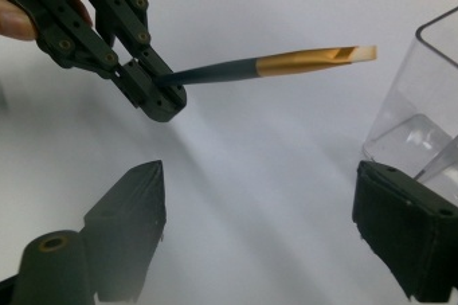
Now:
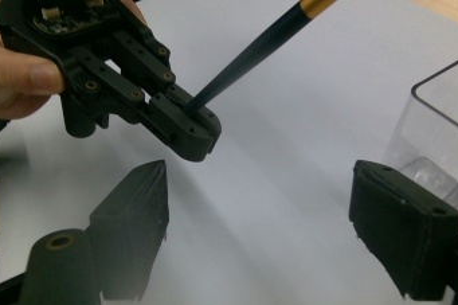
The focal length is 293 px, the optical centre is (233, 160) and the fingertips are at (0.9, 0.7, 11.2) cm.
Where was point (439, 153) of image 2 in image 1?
[438, 109]
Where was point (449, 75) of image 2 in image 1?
out of view
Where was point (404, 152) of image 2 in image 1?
[401, 109]
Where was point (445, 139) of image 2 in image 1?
[446, 90]
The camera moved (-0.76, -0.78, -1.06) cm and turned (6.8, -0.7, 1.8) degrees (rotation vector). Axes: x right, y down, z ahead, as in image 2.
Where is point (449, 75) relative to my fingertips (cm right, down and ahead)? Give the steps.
In image 1: out of view, so can't triangulate
Depth ≈ 14.8 cm
Right of the camera ≈ 11.1 cm
Down from the camera ≈ -4.3 cm
From the fingertips = (right, down, depth) − fingertips = (11.1, -4.3, 14.8) − (0.9, 0.7, 11.2) = (10.2, -5.0, 3.6) cm
Between the fingers? no
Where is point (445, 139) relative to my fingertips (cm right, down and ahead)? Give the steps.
In image 1: (446, 90)
Lens distortion: small
With the camera's turn undone = (446, 90) rotated by (-6.8, 0.7, -1.8) degrees = (445, 119)
Parallax in y = 119 − 139 = -20 px
Pixels from centre = 119 − 160 = -41 px
Depth = (focal length × move down − pixels from centre × move ahead) ÷ parallax = (293 × (-0.78) − (-41) × (-1.06)) ÷ (-20) = (-228.54 − 43.46) ÷ (-20) = -272 ÷ (-20) = 13.6 cm
Right of the camera ≈ 10.0 cm
Down from the camera ≈ -1.0 cm
From the fingertips = (right, down, depth) − fingertips = (10.0, -1.0, 13.6) − (0.9, 0.7, 11.2) = (9.1, -1.7, 2.4) cm
Between the fingers? no
